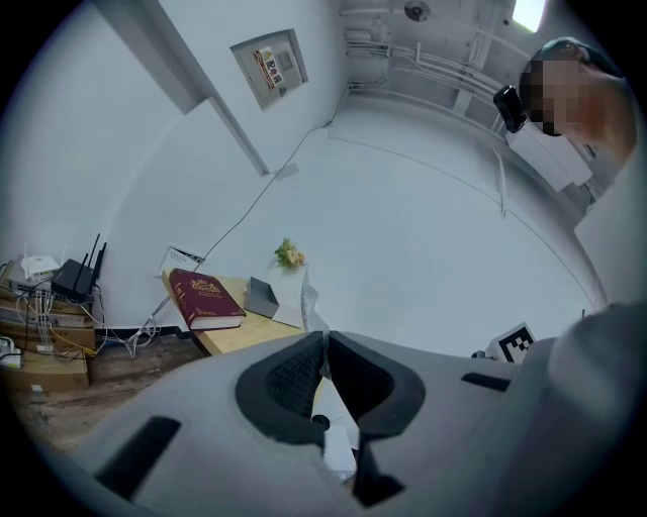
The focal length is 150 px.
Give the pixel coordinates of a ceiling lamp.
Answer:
(525, 9)

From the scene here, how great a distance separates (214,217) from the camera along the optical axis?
2.845 feet

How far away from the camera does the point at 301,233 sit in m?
0.968

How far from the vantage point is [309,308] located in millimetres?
121

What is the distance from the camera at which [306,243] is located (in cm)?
94.3

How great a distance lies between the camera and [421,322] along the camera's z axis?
697 mm

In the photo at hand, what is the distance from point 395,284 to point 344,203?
60.2 cm

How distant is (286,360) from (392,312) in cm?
81.7

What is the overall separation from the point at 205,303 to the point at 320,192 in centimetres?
96.2

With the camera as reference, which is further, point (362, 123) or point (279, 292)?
point (362, 123)

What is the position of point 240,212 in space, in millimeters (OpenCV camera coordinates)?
(-624, -340, 1034)

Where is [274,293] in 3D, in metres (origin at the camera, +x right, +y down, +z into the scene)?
(-0.214, 0.155, 0.636)

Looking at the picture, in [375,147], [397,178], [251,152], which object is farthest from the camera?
[375,147]

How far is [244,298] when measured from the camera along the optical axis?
567 mm

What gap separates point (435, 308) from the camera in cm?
69.9

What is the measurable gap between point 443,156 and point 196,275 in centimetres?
177.4

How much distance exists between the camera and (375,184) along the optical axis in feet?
3.211

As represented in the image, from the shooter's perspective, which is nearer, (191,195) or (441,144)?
(191,195)
